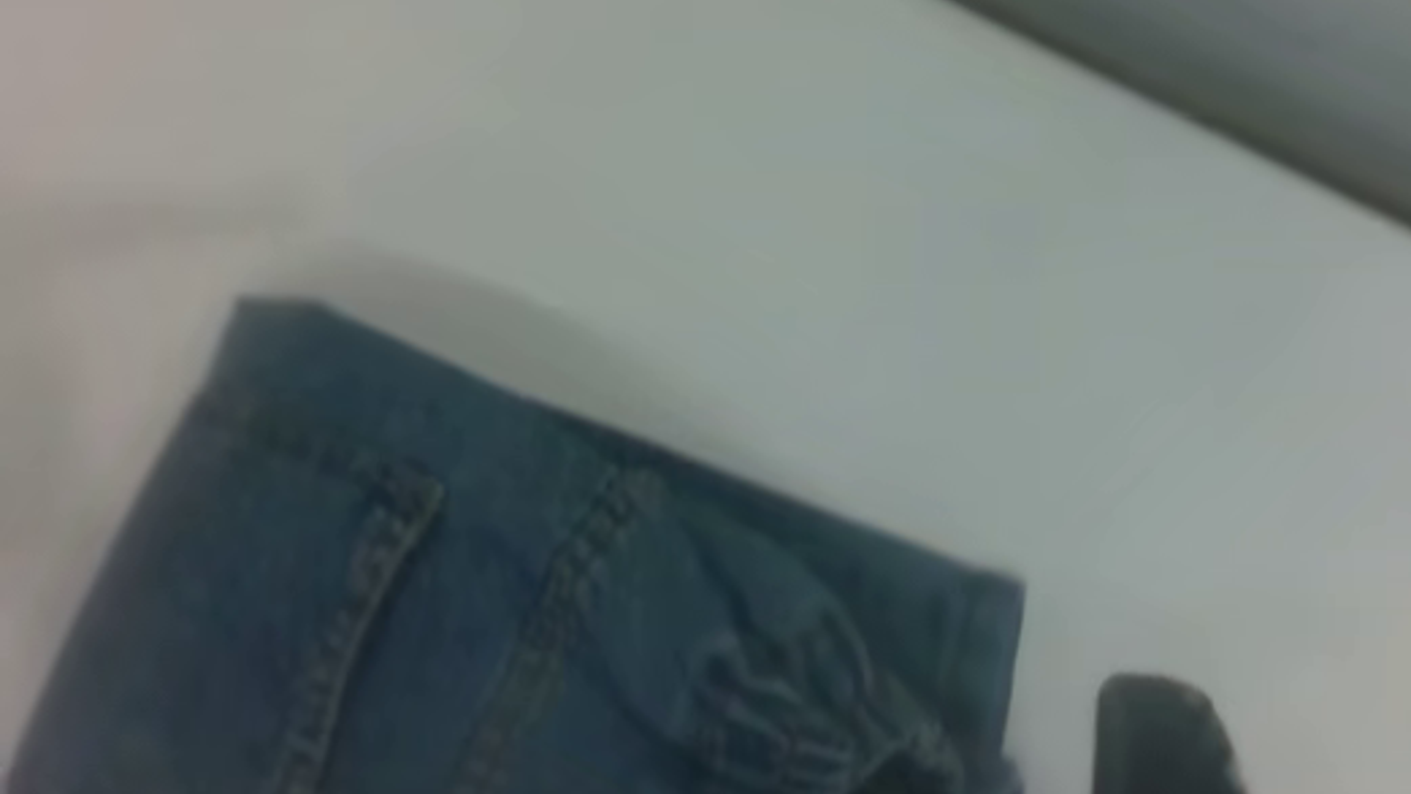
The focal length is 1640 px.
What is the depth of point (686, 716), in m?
0.461
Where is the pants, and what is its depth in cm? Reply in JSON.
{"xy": [407, 714], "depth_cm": 45.8}
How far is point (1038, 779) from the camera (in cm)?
53.0
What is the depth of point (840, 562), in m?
0.530
